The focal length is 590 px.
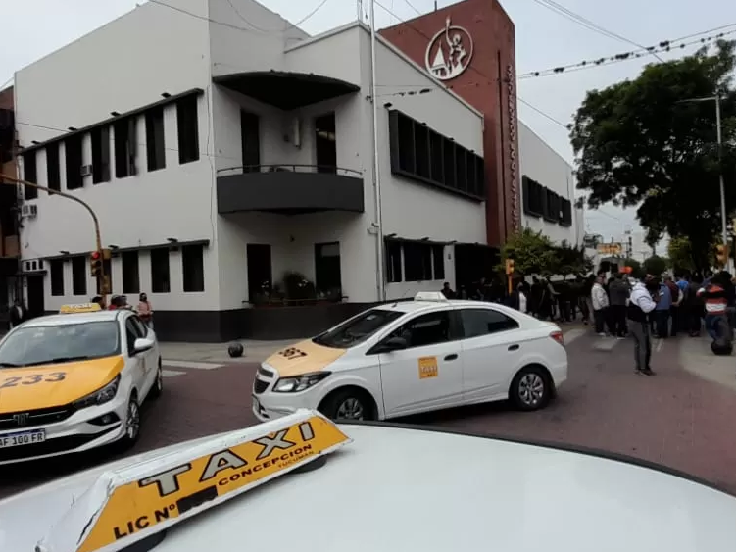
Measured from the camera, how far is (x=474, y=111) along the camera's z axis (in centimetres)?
2859

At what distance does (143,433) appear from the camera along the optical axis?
7.99 meters

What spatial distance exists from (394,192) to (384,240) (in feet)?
6.44

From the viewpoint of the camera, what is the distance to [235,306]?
19630mm

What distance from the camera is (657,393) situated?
30.5 feet

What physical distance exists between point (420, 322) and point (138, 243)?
16.7 m

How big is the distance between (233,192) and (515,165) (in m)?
17.9

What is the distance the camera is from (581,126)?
2777cm

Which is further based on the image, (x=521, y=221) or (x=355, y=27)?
(x=521, y=221)

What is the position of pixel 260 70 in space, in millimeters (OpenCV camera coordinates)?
(-3815, -7320, 20434)

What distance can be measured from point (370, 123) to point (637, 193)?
573 inches

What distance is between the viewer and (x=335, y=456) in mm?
2050

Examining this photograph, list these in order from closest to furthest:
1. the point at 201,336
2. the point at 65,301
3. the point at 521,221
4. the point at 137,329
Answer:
1. the point at 137,329
2. the point at 201,336
3. the point at 65,301
4. the point at 521,221

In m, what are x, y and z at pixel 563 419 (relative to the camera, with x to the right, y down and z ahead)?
(2.56, 1.85, 7.91)

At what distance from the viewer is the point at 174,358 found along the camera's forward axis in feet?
53.0

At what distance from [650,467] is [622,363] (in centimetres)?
1094

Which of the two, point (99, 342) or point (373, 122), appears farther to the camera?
point (373, 122)

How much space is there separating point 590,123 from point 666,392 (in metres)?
20.8

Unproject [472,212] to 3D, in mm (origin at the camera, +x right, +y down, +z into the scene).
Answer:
(5155, -3189, 28780)

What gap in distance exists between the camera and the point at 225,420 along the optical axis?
8624 millimetres

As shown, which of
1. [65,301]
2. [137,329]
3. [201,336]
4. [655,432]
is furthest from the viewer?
[65,301]

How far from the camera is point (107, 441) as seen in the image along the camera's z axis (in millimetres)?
6460

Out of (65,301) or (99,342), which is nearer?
(99,342)
